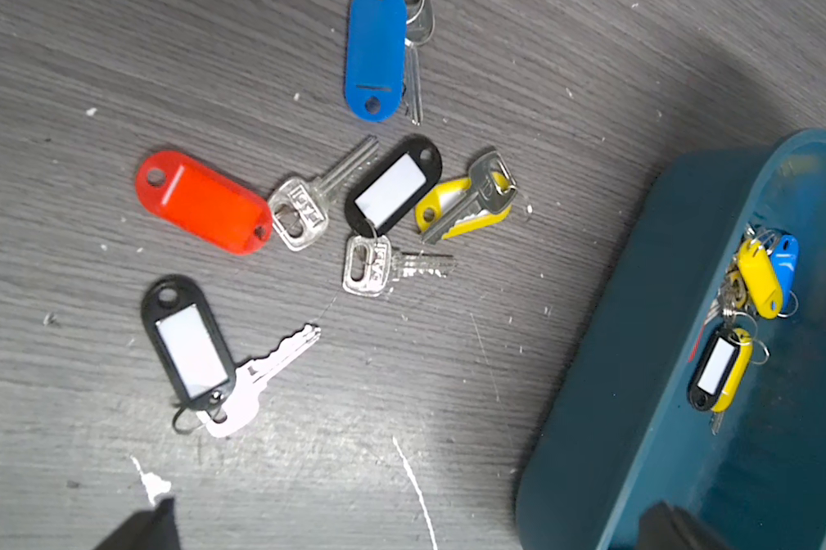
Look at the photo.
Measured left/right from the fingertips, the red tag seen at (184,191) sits 74 millimeters left.
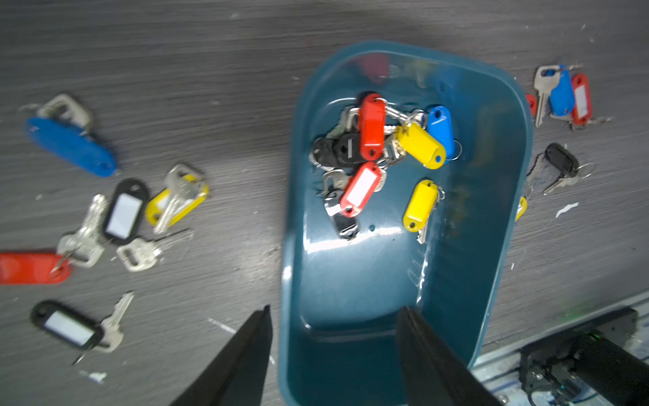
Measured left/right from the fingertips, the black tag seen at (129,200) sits 144 millimeters left.
